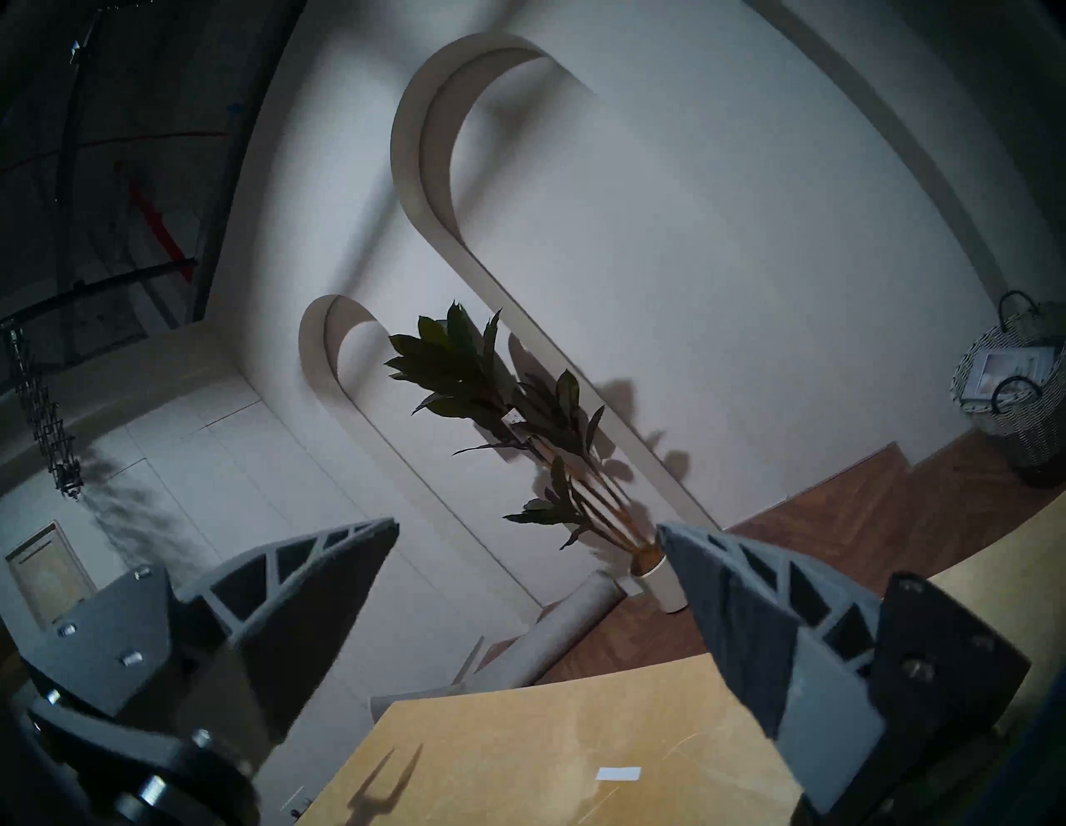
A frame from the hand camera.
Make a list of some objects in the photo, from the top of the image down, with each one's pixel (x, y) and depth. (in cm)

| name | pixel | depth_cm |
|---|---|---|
| green potted plant | [464, 376] | 149.9 |
| white plant pot | [661, 582] | 150.0 |
| white paper piece | [604, 773] | 28.3 |

